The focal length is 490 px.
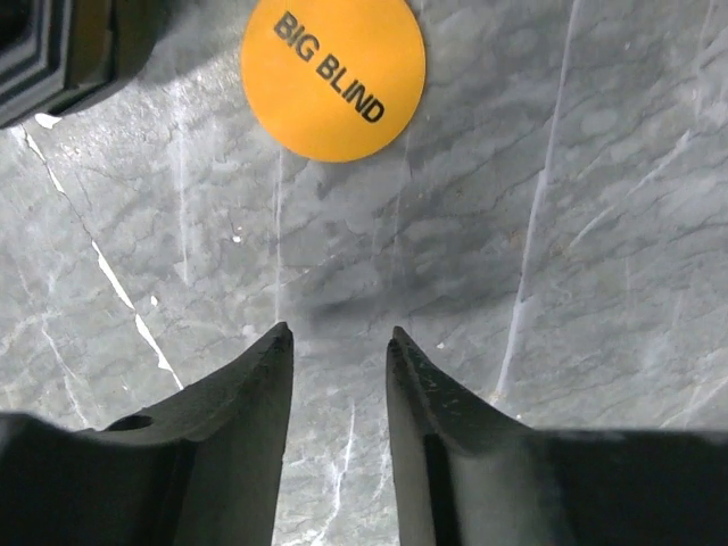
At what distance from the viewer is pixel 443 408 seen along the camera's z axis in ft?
0.277

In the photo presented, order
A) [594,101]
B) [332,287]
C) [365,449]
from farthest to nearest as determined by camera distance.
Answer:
[365,449] → [332,287] → [594,101]

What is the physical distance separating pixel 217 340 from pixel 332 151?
0.248ft

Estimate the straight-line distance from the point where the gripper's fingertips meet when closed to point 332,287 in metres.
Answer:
0.016

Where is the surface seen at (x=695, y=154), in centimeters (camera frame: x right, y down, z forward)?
(9.5, -3.4, 14.0)

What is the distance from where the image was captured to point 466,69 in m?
0.130

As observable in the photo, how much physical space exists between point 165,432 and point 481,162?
10.9 cm

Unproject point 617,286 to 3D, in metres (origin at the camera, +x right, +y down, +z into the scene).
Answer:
(0.081, 0.004, 0.158)

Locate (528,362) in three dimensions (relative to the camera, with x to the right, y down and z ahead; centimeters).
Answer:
(5.7, 3.1, 17.0)

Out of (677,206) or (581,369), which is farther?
(581,369)

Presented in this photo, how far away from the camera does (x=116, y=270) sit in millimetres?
153

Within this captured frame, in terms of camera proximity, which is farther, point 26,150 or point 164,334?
point 164,334

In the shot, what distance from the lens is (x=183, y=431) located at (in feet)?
0.230

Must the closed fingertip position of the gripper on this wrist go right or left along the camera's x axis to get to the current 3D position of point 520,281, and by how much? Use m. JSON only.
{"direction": "right", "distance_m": 0.057}

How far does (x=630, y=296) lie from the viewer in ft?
0.523

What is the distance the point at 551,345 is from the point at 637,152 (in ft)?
0.218

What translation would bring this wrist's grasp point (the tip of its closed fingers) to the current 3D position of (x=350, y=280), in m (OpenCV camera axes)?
(0.003, -0.016, 0.007)

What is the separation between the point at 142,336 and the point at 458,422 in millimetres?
125

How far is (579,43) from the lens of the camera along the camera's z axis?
0.417 feet

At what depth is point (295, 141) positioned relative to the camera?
135mm

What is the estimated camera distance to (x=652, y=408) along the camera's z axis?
18.0 cm

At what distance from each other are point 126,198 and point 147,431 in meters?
0.095

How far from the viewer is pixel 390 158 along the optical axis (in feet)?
0.458

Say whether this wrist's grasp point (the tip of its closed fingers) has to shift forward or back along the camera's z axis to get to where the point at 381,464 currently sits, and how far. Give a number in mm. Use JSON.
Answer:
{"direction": "forward", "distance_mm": 41}

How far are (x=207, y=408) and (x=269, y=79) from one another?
87mm

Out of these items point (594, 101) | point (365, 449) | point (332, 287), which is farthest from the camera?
point (365, 449)

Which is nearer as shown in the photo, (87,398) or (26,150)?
(26,150)
